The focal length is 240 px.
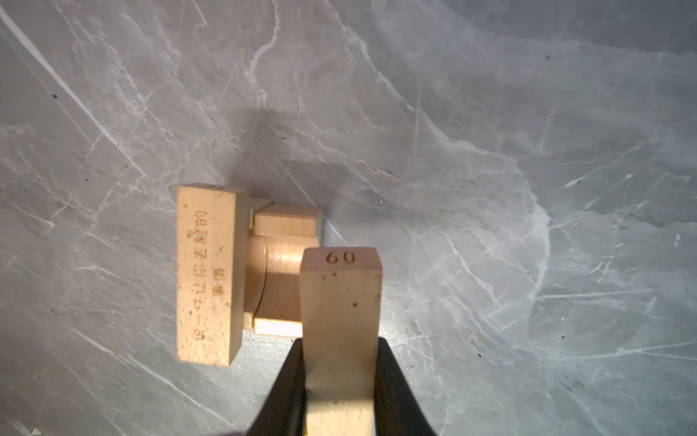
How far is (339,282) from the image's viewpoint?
0.235 ft

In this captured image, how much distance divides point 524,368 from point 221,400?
7.82 inches

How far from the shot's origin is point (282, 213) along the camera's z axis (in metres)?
0.117

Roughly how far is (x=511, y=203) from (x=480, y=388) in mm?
113

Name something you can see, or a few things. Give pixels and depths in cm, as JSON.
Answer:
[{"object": "gripped block", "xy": [341, 302], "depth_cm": 7.3}]

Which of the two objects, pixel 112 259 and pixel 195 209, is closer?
pixel 195 209

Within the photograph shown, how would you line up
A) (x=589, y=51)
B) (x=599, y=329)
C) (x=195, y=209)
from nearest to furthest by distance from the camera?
(x=195, y=209) < (x=589, y=51) < (x=599, y=329)

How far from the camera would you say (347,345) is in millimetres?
77

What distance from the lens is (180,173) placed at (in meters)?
0.143

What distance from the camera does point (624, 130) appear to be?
12.9 cm

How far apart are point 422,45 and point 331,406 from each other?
15.5 centimetres

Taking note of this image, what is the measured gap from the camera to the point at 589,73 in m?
0.125

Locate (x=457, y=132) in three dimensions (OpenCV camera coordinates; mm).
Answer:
(63, -40, 133)

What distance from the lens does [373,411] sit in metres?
0.085

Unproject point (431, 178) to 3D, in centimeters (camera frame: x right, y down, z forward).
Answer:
(5.1, -1.7, 13.7)

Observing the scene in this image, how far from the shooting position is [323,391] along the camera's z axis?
0.080 m

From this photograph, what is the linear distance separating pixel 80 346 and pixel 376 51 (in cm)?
25.7

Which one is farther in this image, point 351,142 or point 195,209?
point 351,142
